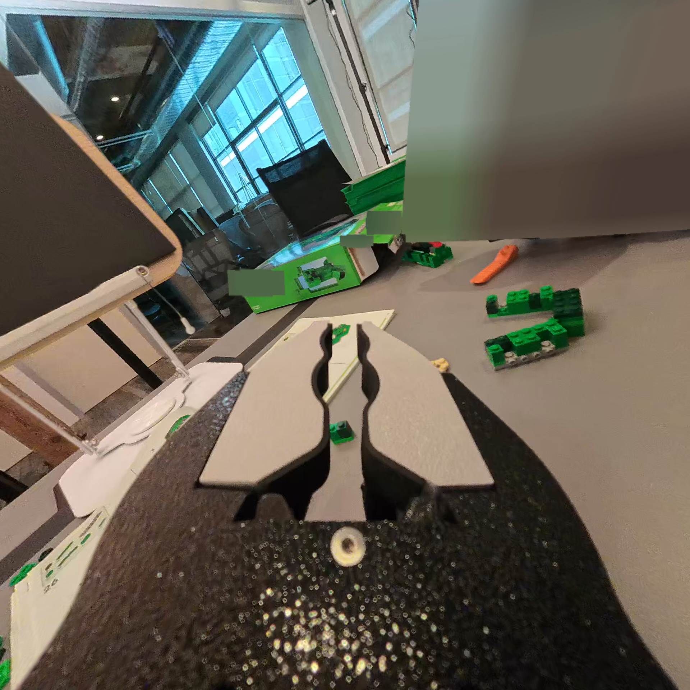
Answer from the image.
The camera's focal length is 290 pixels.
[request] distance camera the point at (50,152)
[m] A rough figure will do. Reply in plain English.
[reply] Looking through the camera, the point at (50,152) is about 0.33 metres away.
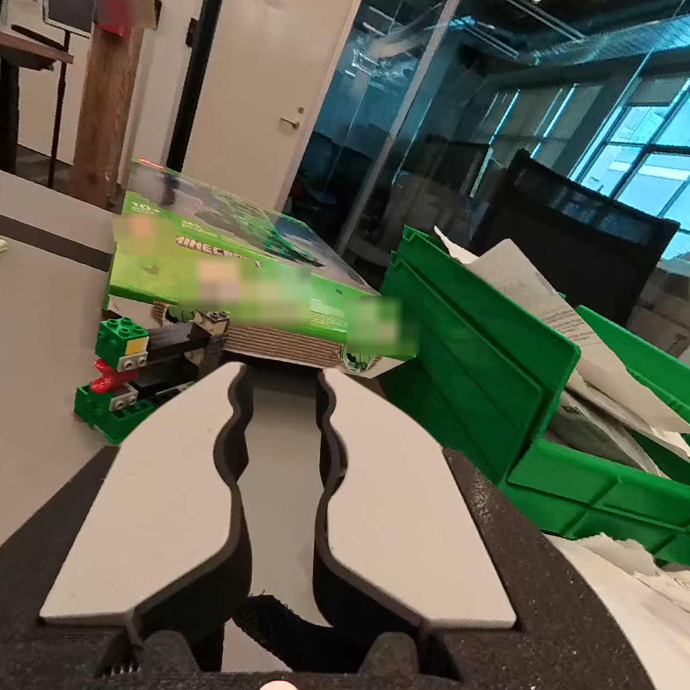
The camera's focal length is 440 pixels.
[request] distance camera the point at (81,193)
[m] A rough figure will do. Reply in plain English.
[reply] Looking through the camera, the point at (81,193) is about 2.24 metres away.
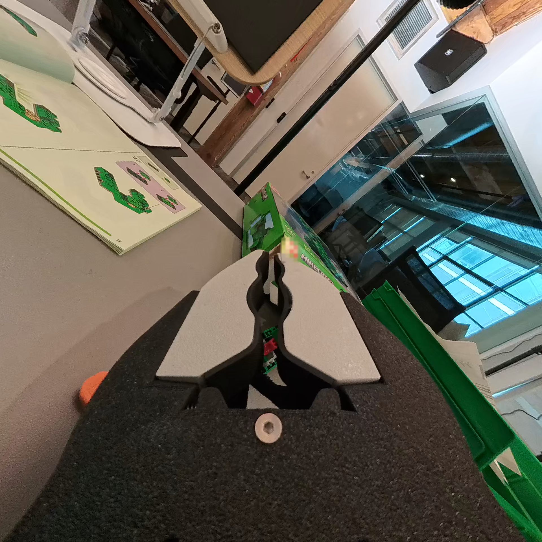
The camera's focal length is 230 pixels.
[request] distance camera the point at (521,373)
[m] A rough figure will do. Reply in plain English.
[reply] Looking through the camera, the point at (521,373) is about 2.98 metres away.
